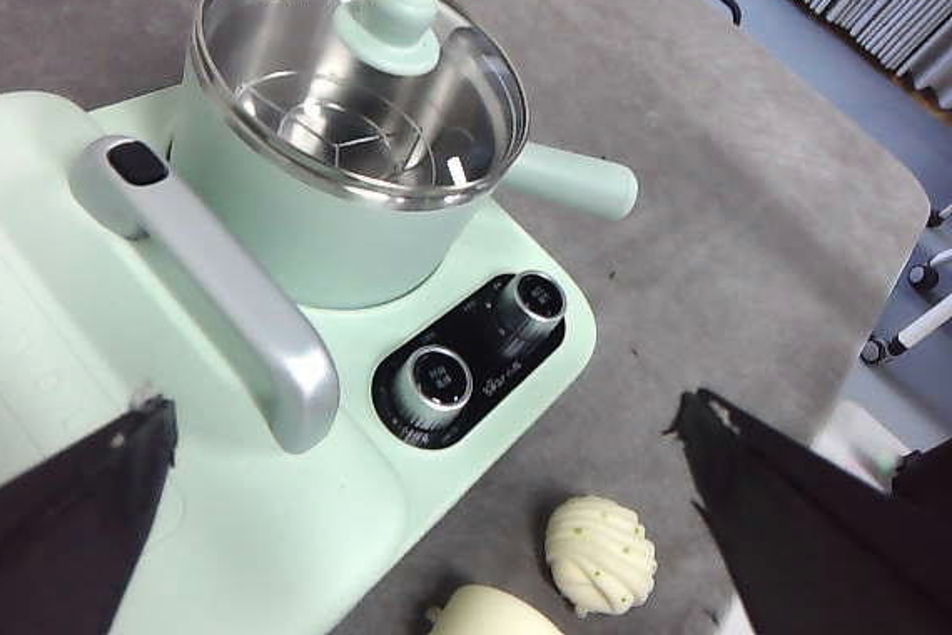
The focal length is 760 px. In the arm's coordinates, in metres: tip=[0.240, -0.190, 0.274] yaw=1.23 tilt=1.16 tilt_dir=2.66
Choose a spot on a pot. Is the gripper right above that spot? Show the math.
Pot: pixel (311, 59)
Going straight down, the gripper lands: below the image
Offset right in the image ≈ -0.026 m
Offset up in the image ≈ 0.244 m
Image right, in the arm's axes = (cos(yaw), sin(yaw)) = (cos(1.23), sin(1.23)) = (0.334, 0.942)
Image up, in the arm's axes = (-sin(yaw), cos(yaw)) = (-0.942, 0.334)
Move = offset right × image right + offset up × image up = -0.026 × (0.334, 0.942) + 0.244 × (-0.942, 0.334) = (-0.239, 0.057) m
Goal = tip + move = (0.240, -0.190) + (-0.239, 0.057) = (0.001, -0.133) m
Length of the move = √((-0.239)² + 0.057²) = 0.246 m
Lined up (within 0.02 m)? 0.246 ≥ 0.02, so no
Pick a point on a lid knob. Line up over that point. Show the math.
Lid knob: pixel (381, 25)
Going straight down, the gripper lands: below the image
Offset right in the image ≈ -0.003 m
Offset up in the image ≈ 0.218 m
Image right, in the arm's axes = (cos(yaw), sin(yaw)) = (cos(1.23), sin(1.23)) = (0.334, 0.942)
Image up, in the arm's axes = (-sin(yaw), cos(yaw)) = (-0.942, 0.334)
Move = offset right × image right + offset up × image up = -0.003 × (0.334, 0.942) + 0.218 × (-0.942, 0.334) = (-0.206, 0.070) m
Goal = tip + move = (0.240, -0.190) + (-0.206, 0.070) = (0.034, -0.120) m
Length of the move = √((-0.206)² + 0.070²) = 0.218 m
Already lined up (within 0.02 m)? 0.218 ≥ 0.02, so no
